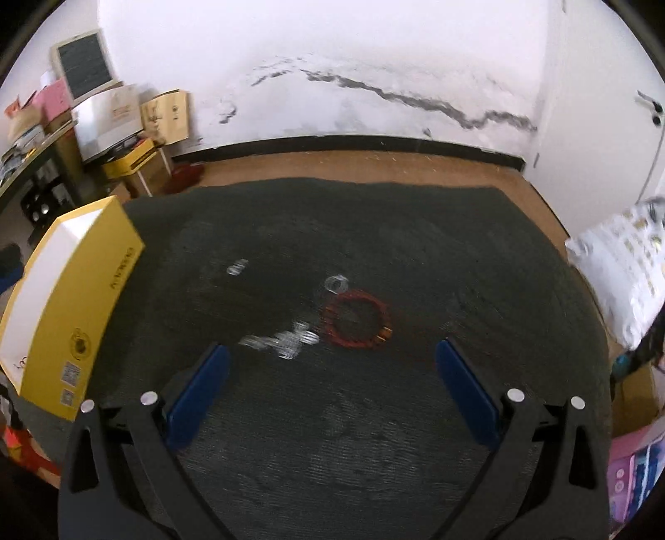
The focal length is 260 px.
**Question:** What's the 3D distance the spot at [533, 192] to the spot at [413, 143] in feet?
**Answer:** 2.8

**Question:** What's the depth to the spot at [246, 65] in feet?
**Answer:** 3.3

**Question:** Need depth of the spot at [494, 142] from the camera. In feet, please.
**Answer:** 4.1

**Question:** Find the distance between the spot at [161, 148] and the camera. In feet, please.
**Answer:** 3.8

**Question:** please estimate depth for the spot at [413, 143]
In feet, please.
**Answer:** 4.5

